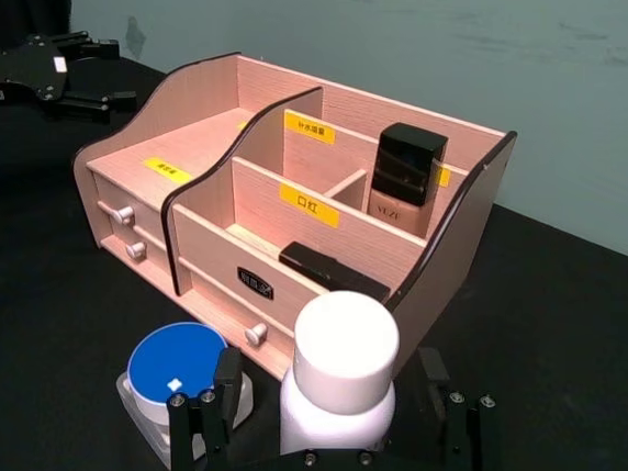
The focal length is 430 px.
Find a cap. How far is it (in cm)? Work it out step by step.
Pixel: (347, 335)
Edge pixels: (343, 414), (348, 291)
Size in pixels = √((348 − 343)² + (414 − 291)²) = 123 px
Actual size ≈ 4.0 cm
Depth = focal length × actual size / size in pixels = 430 × 4.0 / 123 = 14.0 cm
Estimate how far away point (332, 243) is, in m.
0.29
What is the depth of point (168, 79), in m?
0.38
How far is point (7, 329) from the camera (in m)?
0.31
